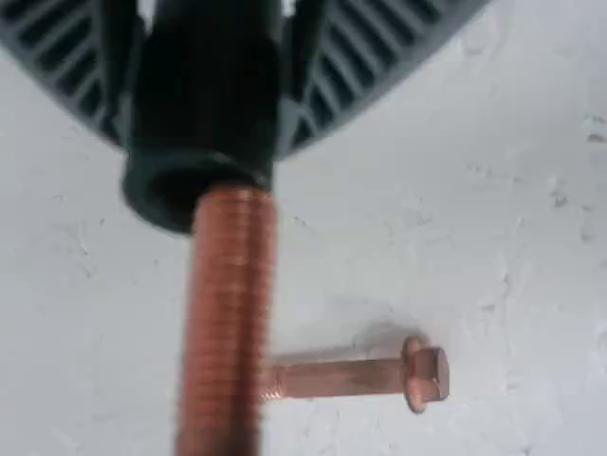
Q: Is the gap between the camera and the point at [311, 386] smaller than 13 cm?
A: no
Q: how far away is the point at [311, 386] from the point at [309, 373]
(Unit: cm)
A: 0.6
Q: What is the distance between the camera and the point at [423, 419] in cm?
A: 20.6
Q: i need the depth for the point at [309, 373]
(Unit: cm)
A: 21.1
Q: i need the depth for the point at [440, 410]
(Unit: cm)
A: 20.7
